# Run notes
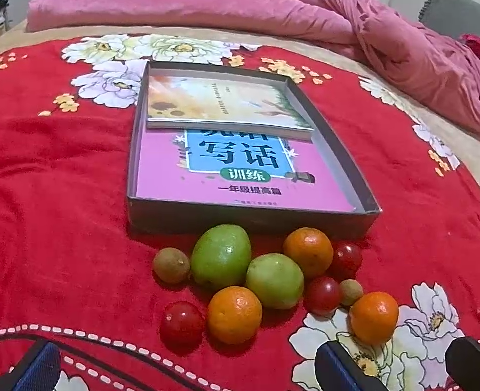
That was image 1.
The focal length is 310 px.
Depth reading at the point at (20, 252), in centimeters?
19.5 cm.

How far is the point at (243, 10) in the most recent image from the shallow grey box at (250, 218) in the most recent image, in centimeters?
70.9 cm.

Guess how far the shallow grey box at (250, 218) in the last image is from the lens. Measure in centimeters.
24.3 cm.

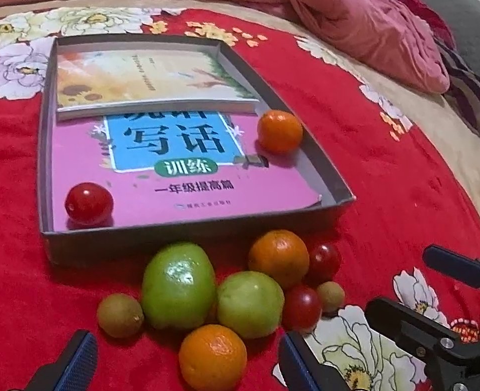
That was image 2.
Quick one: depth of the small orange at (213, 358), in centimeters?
13.9 cm.

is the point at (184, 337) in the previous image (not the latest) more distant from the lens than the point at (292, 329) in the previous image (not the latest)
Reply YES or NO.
NO.

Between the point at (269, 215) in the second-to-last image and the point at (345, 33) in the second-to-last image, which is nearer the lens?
The point at (269, 215) in the second-to-last image.

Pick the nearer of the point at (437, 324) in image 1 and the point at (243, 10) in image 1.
The point at (437, 324) in image 1.

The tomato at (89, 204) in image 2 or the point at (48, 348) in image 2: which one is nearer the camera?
The point at (48, 348) in image 2.

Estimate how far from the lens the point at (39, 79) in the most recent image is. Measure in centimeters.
27.5 cm.

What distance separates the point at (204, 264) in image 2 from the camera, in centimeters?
16.9 cm.

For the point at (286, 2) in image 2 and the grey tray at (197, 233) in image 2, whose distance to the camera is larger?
The point at (286, 2) in image 2.

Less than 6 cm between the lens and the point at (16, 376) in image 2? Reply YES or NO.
NO.

